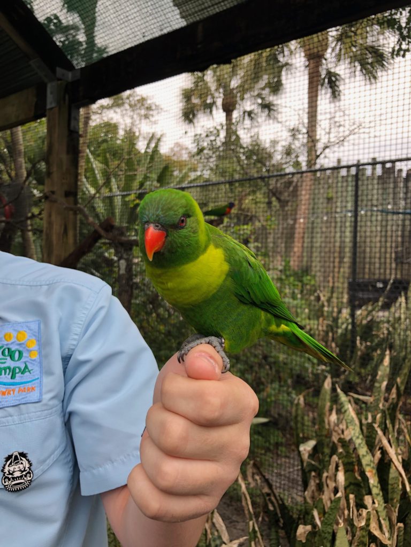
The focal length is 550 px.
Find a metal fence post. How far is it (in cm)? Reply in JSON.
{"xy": [355, 265], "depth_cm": 428.3}
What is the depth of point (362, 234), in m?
4.258
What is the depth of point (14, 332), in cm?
202.4
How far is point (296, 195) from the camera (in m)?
4.539
